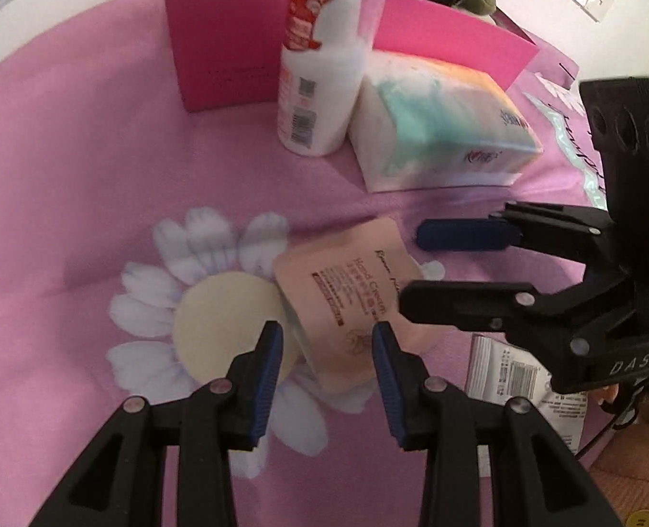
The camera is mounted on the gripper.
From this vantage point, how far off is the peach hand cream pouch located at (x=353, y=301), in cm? Around 12.6 cm.
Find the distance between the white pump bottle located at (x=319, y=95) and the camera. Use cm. Around 12.8 cm.
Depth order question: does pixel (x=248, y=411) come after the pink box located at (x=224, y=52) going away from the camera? No.
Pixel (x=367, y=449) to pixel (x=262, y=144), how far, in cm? Around 17.9 cm.
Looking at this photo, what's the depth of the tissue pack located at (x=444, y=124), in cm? Around 12.7 cm.
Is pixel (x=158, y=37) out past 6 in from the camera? Yes.
